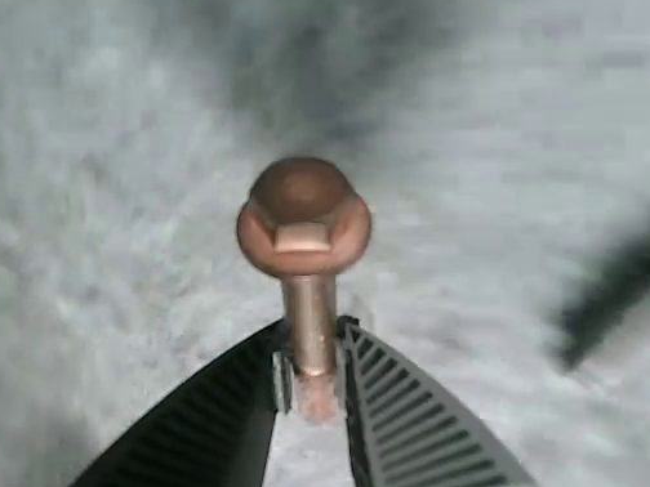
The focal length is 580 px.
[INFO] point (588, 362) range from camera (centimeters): 15.3
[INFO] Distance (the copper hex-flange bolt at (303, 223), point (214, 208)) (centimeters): 6.1
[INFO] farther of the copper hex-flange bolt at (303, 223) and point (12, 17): point (12, 17)
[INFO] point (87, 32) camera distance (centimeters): 12.3
